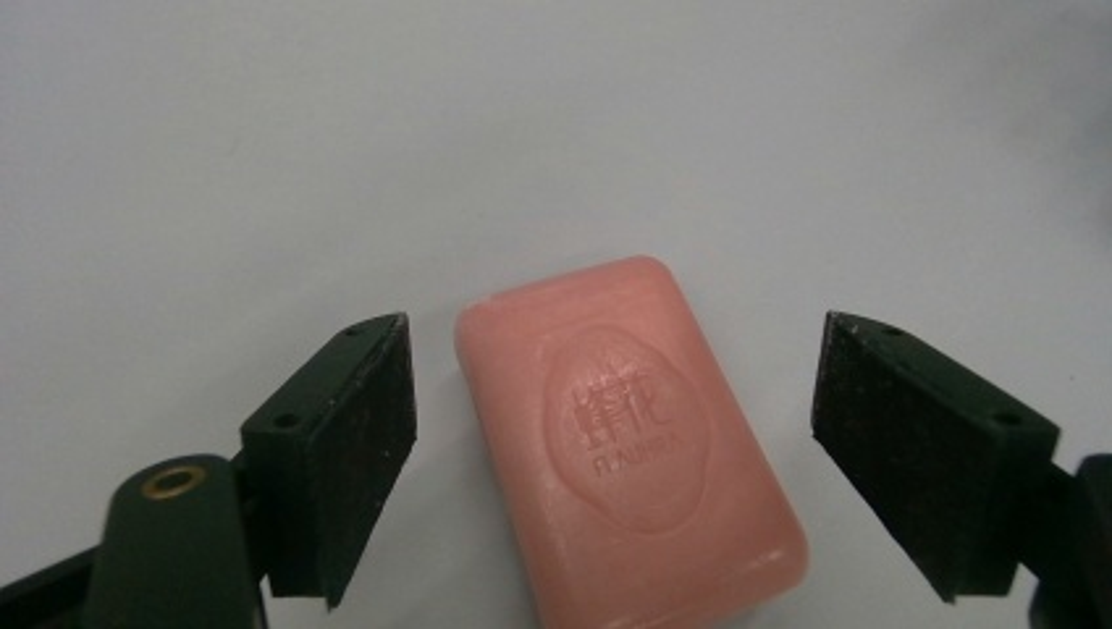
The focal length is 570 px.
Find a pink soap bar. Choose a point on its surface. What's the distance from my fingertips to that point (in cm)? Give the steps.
Where the fingertips would meet: pixel (604, 352), depth ≈ 11.4 cm
Pink soap bar: pixel (662, 543), depth ≈ 10.3 cm
Forward = object depth − fingertip depth = 10.3 − 11.4 = -1.1 cm
Right of the fingertips ≈ 1.0 cm
Down from the fingertips ≈ 3.4 cm
Distance = √(forward² + right² + down²) = √((-1.1)² + 1.0² + 3.4²) = 3.7 cm
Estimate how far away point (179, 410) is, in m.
0.137
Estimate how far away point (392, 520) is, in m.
0.129
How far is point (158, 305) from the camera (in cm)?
14.9
